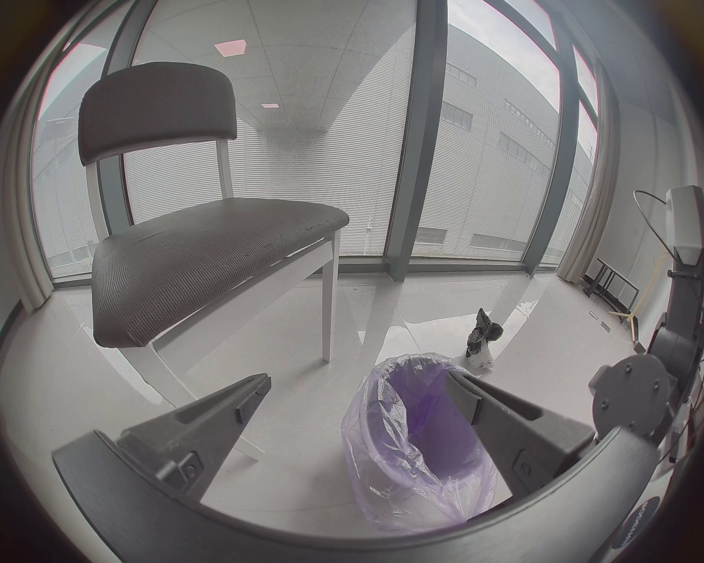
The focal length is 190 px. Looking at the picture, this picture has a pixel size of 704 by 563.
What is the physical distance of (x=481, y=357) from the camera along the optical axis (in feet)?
1.806

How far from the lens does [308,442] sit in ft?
1.189

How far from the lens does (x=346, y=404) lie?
46.0 cm
